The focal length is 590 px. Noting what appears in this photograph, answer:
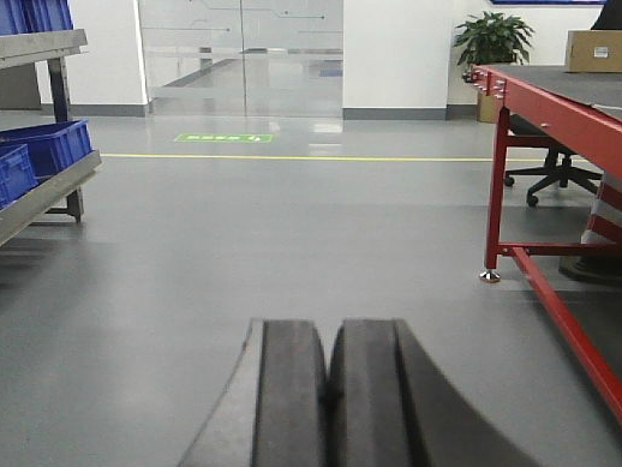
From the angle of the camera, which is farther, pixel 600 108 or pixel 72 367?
pixel 72 367

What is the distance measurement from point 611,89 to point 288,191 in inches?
74.95

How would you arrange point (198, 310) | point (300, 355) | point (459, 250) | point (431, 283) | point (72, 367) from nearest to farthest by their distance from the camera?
1. point (300, 355)
2. point (72, 367)
3. point (198, 310)
4. point (431, 283)
5. point (459, 250)

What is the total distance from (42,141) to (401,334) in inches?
99.30

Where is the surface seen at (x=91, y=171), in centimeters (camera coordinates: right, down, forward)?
(-97.4, -28.0, 265.7)

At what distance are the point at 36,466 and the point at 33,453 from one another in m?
0.047

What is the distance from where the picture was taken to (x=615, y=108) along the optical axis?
4.616ft

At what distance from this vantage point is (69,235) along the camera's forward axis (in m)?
2.723

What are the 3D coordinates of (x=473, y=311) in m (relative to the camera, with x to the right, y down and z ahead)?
(0.563, 0.270, 2.045)

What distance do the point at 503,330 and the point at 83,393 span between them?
127.9cm

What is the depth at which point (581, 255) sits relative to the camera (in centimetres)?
223.8

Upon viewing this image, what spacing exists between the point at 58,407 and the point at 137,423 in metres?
0.234

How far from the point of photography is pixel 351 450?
0.274 ft

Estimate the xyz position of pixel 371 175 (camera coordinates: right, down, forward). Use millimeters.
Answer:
(377, -357, 3623)

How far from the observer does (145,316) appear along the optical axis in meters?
2.039

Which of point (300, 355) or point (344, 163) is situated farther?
point (344, 163)

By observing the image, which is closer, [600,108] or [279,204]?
[600,108]

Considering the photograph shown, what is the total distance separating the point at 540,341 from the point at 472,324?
216mm

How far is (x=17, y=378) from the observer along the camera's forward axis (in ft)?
5.638

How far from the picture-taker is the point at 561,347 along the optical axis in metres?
1.838

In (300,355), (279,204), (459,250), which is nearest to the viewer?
(300,355)

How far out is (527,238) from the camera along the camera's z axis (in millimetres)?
2671

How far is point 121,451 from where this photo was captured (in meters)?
1.445
